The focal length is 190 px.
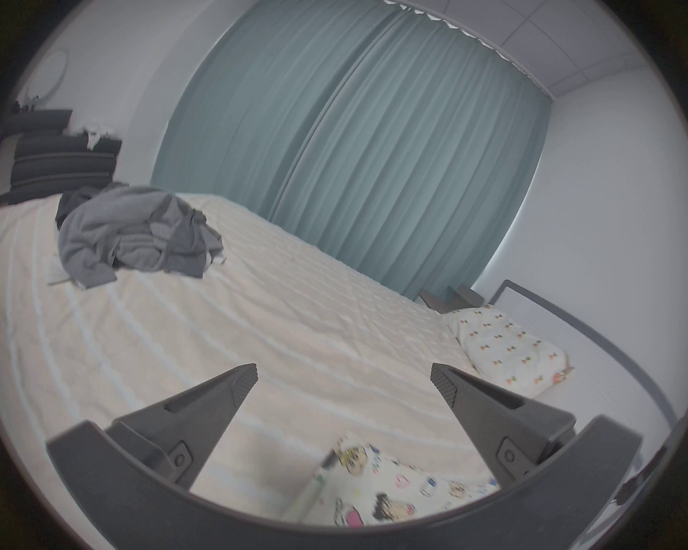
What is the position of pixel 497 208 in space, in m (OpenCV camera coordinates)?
(1.224, -0.526, 1.158)

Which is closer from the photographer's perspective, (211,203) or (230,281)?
(230,281)

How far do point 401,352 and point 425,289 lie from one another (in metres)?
1.084

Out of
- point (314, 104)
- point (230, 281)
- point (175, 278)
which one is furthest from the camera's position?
point (314, 104)

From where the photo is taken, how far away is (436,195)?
3.878 ft

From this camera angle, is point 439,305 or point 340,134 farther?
point 439,305

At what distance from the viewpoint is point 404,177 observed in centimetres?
115.6

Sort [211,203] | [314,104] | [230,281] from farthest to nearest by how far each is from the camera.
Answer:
1. [314,104]
2. [211,203]
3. [230,281]

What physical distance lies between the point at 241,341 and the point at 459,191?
1524 mm

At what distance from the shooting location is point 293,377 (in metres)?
0.279

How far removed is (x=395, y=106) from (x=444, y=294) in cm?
151.8

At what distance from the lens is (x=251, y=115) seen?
109.2 centimetres

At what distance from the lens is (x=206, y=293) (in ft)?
1.108

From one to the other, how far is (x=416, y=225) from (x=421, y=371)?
3.431 ft

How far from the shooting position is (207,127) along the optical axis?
3.701 feet

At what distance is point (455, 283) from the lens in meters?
1.412

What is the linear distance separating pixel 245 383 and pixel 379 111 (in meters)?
1.563

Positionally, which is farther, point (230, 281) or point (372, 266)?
point (372, 266)

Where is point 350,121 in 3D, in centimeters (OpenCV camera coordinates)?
(5.6, -106.9, 107.0)

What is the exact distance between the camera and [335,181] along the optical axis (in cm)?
121.3

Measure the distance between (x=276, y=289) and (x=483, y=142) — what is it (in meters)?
1.706

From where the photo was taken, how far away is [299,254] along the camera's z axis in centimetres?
82.4

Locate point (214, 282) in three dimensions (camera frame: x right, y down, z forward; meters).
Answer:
(-0.297, 0.017, 0.380)
